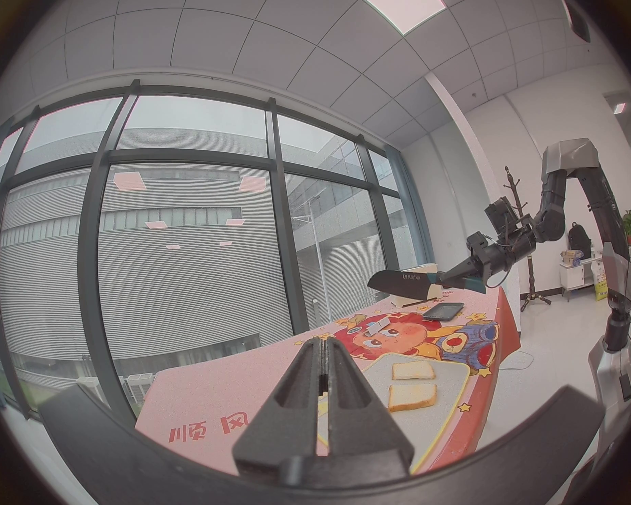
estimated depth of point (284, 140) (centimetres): 173
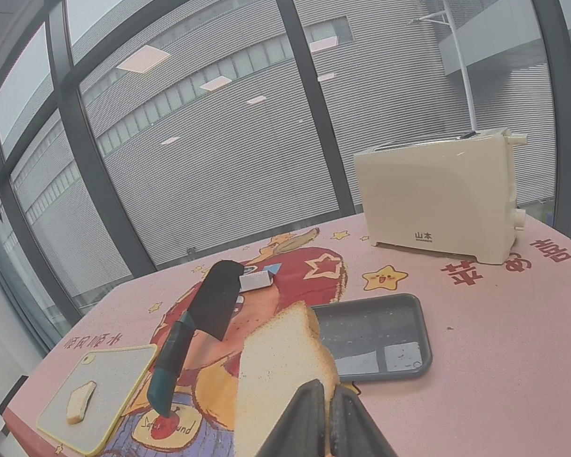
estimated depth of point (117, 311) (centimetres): 58
